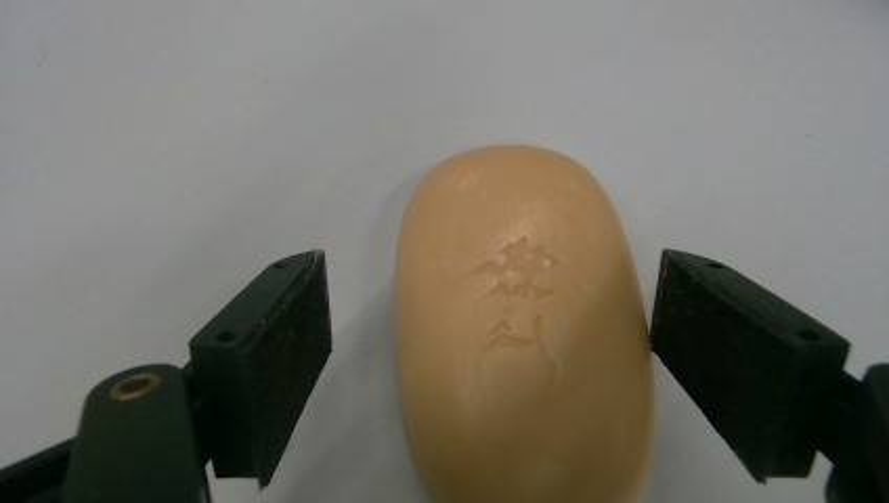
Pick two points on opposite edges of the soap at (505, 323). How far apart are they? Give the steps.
True size ≈ 5.2 cm
Opposite edges: (395, 323), (644, 323)
Apparent size = 644 - 395 = 249 px
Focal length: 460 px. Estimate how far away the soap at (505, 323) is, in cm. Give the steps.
Depth = focal length × true size / apparent size = 460 × 5.2 / 249 = 9.6 cm
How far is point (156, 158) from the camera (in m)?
0.142
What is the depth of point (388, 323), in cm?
12.2
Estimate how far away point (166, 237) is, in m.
0.132
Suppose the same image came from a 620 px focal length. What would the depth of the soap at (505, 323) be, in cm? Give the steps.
Depth = focal length × true size / apparent size = 620 × 5.2 / 249 = 12.9 cm
